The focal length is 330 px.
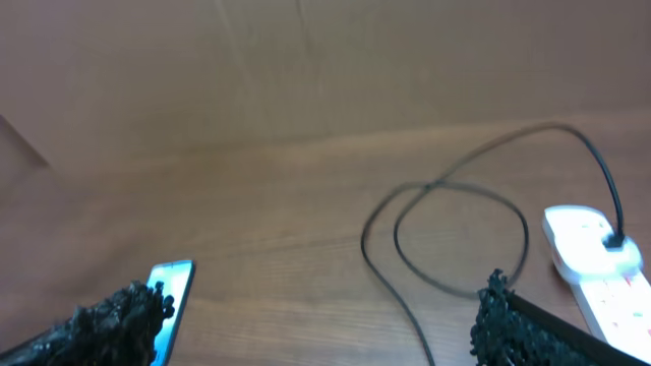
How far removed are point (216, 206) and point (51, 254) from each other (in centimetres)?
34.0

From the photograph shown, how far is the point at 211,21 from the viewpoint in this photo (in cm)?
58.3

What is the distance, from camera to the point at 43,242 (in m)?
0.670

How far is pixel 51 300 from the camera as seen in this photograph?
1.792ft

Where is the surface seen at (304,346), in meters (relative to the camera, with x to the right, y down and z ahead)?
(-0.022, 0.198, 0.394)

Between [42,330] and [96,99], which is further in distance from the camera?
[96,99]

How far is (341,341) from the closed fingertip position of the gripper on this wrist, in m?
0.333

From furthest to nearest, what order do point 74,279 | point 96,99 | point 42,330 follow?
point 96,99
point 74,279
point 42,330

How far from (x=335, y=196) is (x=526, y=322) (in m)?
0.497

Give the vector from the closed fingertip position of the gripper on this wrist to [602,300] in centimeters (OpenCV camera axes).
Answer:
(28.4, 8.6, 23.6)

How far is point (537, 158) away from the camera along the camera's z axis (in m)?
0.525

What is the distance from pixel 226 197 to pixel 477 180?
0.448 m

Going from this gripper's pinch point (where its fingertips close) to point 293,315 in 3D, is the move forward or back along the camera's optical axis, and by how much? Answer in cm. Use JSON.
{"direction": "forward", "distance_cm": 33.2}

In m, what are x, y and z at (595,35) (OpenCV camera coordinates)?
(0.423, -0.227, 0.507)

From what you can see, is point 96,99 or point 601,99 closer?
point 601,99

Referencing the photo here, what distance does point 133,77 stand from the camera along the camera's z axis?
0.686 m

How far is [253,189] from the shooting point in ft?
2.092

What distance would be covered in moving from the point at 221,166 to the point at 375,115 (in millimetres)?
348

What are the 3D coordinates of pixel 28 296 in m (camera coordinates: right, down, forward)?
(-0.507, 0.198, 0.565)

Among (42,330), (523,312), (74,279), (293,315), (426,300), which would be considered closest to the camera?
(523,312)

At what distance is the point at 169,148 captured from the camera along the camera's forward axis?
0.806 metres

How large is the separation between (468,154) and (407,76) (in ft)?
0.576

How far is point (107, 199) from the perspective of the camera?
733 mm

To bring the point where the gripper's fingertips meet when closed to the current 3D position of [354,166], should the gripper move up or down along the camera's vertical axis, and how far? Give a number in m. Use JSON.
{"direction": "up", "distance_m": 0.063}

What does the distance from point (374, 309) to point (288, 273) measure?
135mm

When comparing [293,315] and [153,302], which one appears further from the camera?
[293,315]

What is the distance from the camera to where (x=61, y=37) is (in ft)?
2.125
